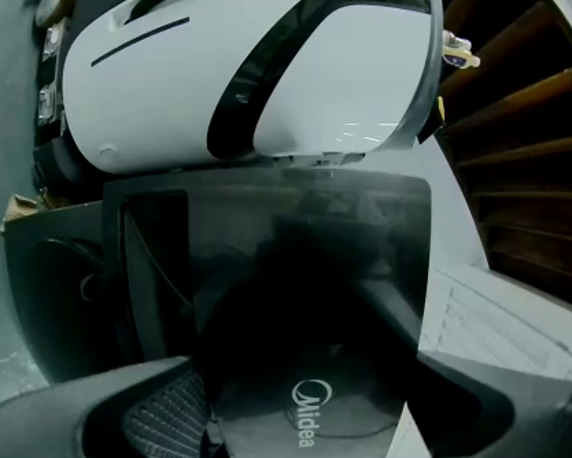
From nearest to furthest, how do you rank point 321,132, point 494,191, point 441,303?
point 321,132 < point 494,191 < point 441,303

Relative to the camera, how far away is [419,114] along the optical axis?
1.142 ft

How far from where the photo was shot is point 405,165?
146.2 cm

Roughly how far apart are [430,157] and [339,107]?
1.55 m

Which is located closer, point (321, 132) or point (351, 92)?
point (351, 92)

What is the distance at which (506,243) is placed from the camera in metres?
1.14

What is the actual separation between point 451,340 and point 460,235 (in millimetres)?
1603

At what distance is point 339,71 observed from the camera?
0.31 meters

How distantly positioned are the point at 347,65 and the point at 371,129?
13.8cm

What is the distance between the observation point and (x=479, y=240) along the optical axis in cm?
143.6

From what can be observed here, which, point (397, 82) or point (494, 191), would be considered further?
point (494, 191)

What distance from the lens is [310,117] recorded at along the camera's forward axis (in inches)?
14.60

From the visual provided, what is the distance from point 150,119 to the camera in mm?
334

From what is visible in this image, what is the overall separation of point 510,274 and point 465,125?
4.451 ft

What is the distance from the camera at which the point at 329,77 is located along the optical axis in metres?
0.31

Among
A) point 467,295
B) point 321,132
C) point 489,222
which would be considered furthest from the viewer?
point 467,295

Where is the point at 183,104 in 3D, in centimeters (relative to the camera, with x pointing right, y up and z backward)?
(-18.0, 21.5, -32.5)

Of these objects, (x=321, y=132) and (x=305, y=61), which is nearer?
(x=305, y=61)

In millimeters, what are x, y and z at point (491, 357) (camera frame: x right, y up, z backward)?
(2045, -1261, -1225)

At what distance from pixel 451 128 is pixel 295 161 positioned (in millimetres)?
1200

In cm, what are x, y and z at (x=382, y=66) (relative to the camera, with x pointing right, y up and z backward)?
(15.6, 29.2, -29.6)

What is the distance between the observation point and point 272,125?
0.39 metres

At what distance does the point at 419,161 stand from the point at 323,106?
59.36 inches
